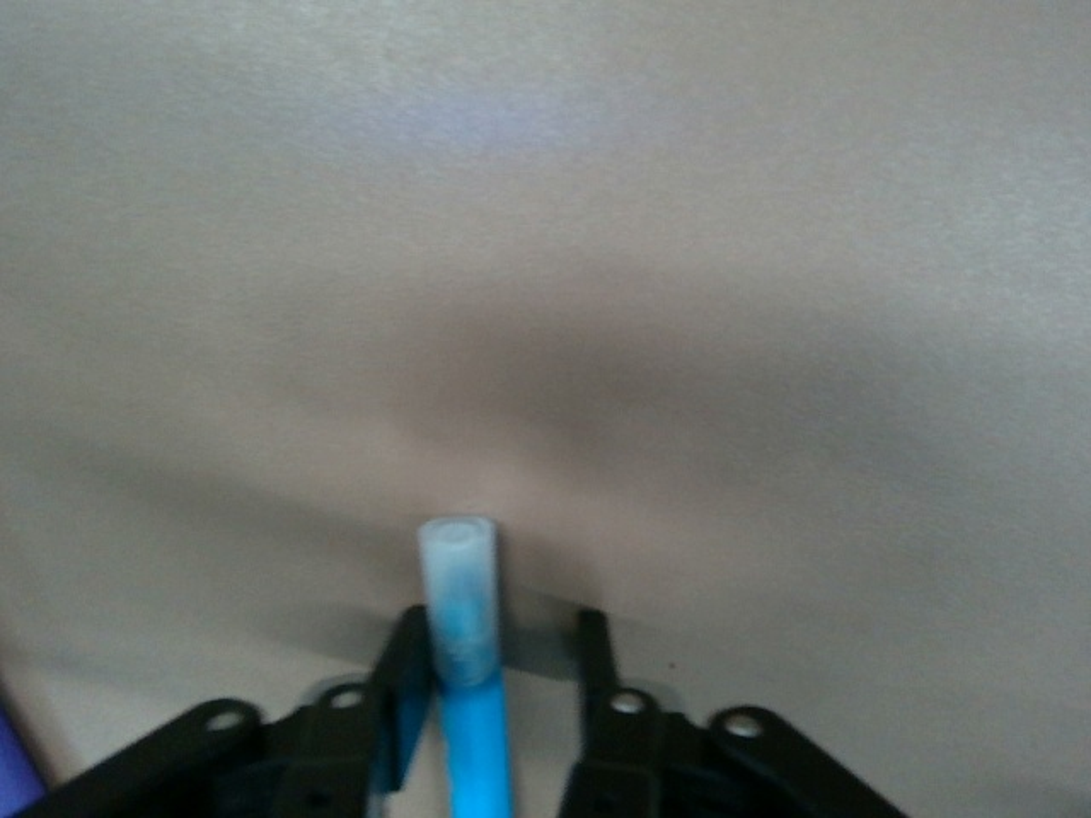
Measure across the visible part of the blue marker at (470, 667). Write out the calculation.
True size ≈ 1.4 cm
Edges: (436, 669), (499, 666)
Apparent size = √((499 - 436)² + (669 - 666)²) = 63 px
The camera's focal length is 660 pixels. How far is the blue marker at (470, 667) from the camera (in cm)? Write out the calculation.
Depth = focal length · true size / apparent size = 660 · 1.4 / 63 = 14.7 cm
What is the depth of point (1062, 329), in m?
0.131
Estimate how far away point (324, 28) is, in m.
0.117
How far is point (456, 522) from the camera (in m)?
0.143
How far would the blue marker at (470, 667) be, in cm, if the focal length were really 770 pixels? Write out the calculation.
Depth = focal length · true size / apparent size = 770 · 1.4 / 63 = 17.1 cm
